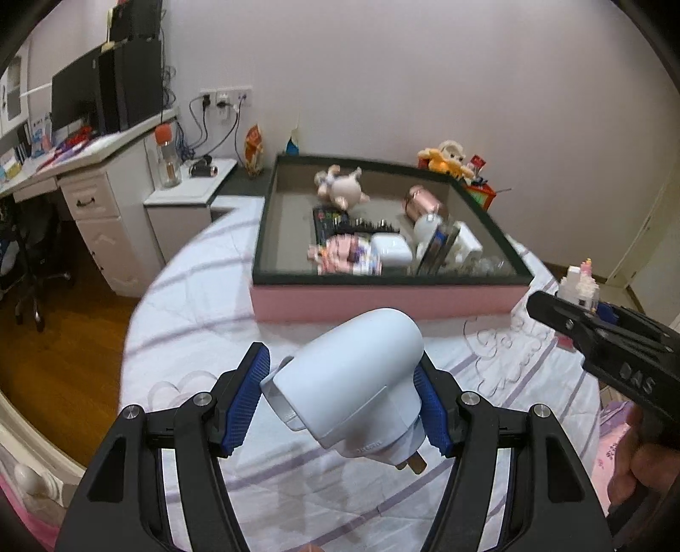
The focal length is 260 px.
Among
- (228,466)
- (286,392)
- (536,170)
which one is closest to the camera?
(286,392)

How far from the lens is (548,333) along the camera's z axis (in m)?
0.241

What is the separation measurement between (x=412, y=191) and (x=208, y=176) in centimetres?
91.4

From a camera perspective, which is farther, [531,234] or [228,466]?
[531,234]

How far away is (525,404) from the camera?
179 mm

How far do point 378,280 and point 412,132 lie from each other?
108.5 centimetres

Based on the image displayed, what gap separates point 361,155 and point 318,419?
1198 mm

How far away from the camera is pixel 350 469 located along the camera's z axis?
142 millimetres

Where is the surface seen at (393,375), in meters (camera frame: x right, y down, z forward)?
(0.020, 0.032, 0.082)

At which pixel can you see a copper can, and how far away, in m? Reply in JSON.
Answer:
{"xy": [423, 206], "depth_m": 0.316}

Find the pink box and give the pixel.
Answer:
(383,304)

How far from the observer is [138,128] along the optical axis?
0.634 meters

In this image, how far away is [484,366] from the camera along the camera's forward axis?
0.210 m

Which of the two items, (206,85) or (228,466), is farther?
(206,85)

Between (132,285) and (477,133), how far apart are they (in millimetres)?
1739

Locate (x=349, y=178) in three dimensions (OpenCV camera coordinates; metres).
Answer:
(0.020, -0.125, 0.310)

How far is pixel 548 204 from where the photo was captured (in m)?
1.193

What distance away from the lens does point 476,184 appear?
3.246 feet

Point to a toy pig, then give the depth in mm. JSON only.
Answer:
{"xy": [342, 189], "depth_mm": 303}

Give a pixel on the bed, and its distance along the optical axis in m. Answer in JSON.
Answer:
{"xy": [191, 297], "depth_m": 0.219}

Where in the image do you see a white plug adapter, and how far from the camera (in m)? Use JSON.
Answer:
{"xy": [353, 378], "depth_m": 0.075}

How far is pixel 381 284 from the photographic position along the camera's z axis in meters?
0.197
